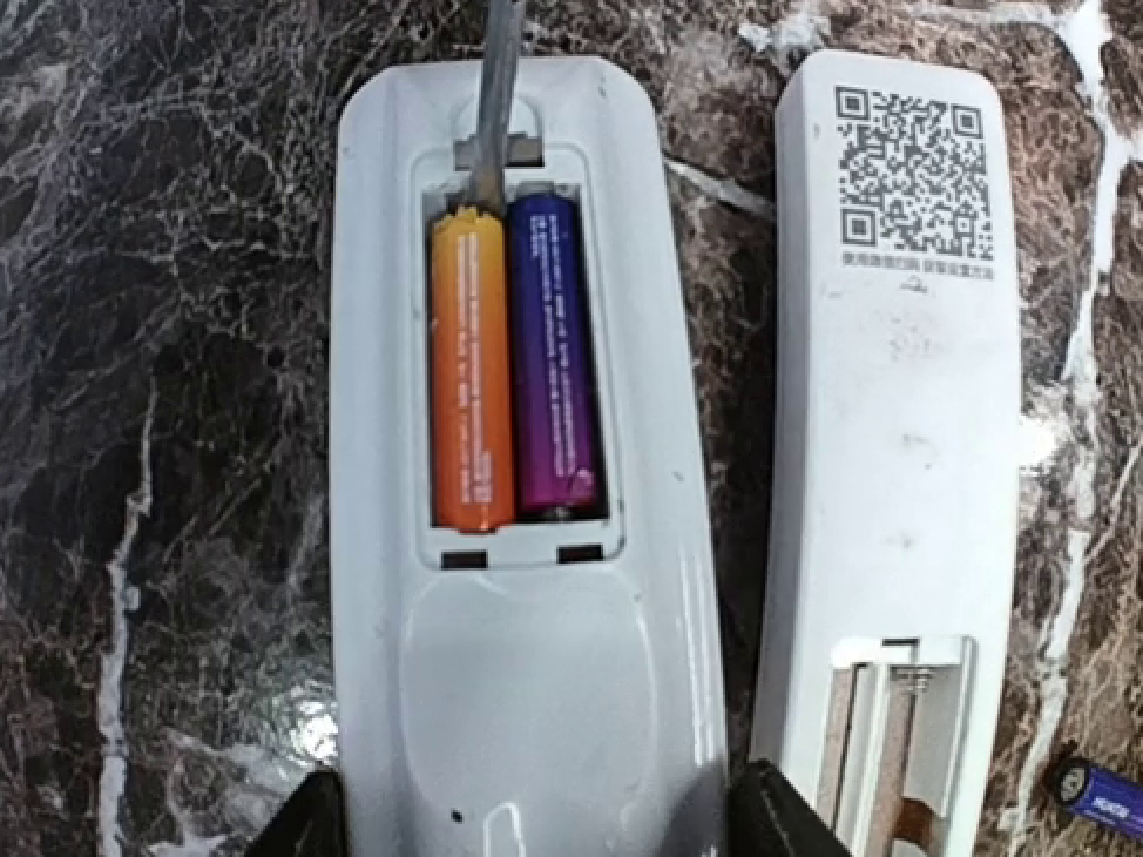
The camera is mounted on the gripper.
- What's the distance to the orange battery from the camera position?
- roughly 9.9 cm
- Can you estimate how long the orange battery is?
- roughly 4.1 cm
